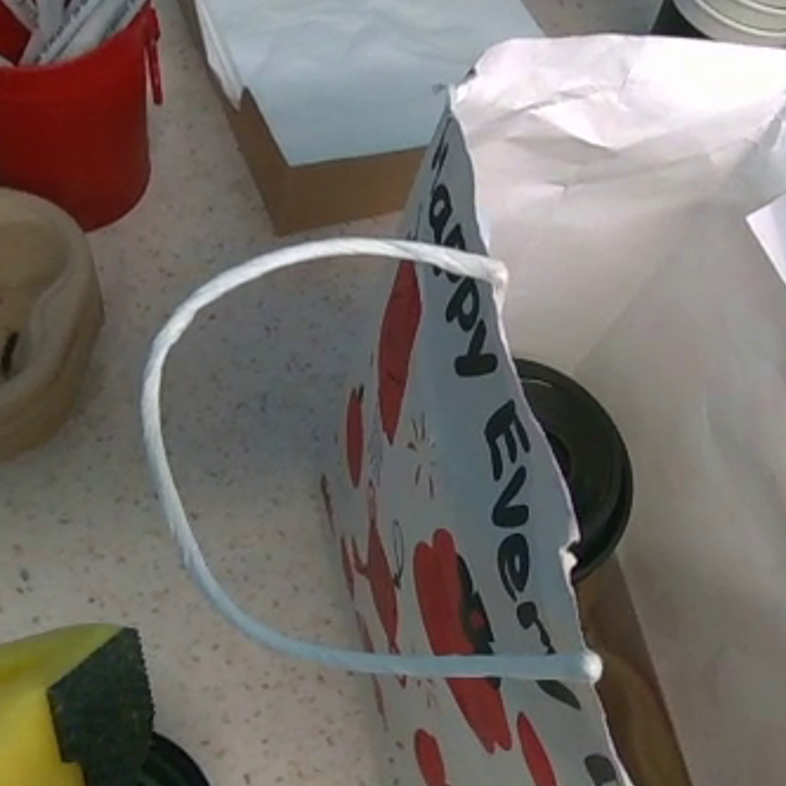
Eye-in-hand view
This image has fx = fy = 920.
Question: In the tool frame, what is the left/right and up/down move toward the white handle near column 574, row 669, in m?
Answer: You'd move 0.014 m to the right and 0.043 m down.

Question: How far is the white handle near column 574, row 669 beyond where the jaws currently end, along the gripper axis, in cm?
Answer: That'd be 4.2 cm.

